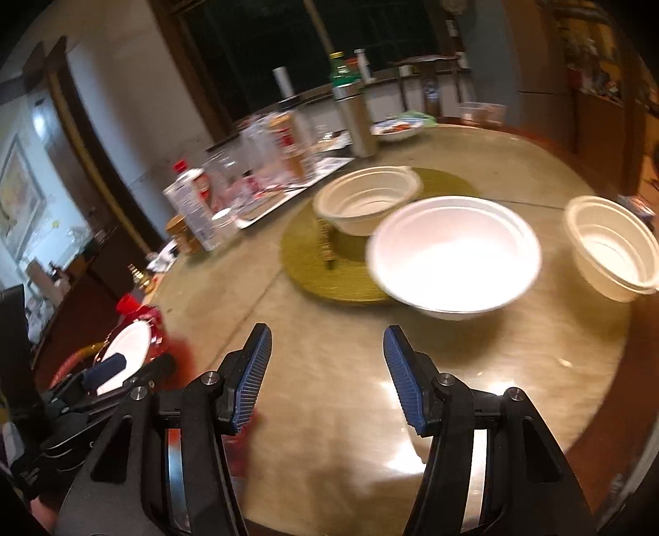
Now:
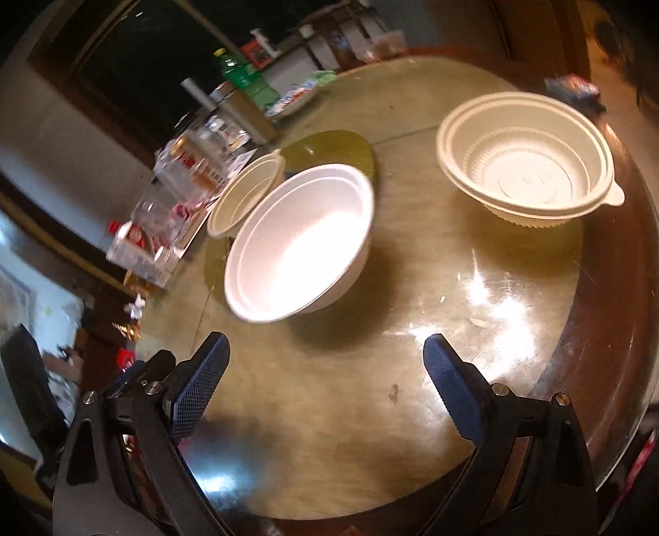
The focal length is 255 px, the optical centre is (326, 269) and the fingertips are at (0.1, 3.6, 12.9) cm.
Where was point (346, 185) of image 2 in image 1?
[497, 224]
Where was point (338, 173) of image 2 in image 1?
[494, 211]
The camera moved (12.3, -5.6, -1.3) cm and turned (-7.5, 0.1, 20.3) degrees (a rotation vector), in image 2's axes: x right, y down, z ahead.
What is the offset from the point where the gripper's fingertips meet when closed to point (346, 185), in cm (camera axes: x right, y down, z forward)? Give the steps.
Match in image 1: (497, 224)
Lens distortion: too large to triangulate
Estimated depth ≈ 21.2 cm
Right of the camera ≈ 1.7 cm
Down from the camera ≈ -7.3 cm
From the fingertips = (right, down, depth) - fingertips = (1.7, -7.3, 21.2) - (0.1, 3.6, 12.9) = (1.6, -10.9, 8.3) cm
Would the fingertips close on that exact spot? no
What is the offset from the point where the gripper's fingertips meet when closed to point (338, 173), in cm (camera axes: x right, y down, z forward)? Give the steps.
Match in image 1: (494, 211)
Lens distortion: too large to triangulate
Estimated depth ≈ 21.4 cm
Right of the camera ≈ 1.1 cm
Down from the camera ≈ -8.5 cm
From the fingertips = (right, down, depth) - fingertips = (1.1, -8.5, 21.4) - (0.1, 3.6, 12.9) = (1.0, -12.1, 8.5) cm
Would the fingertips close on that exact spot? no
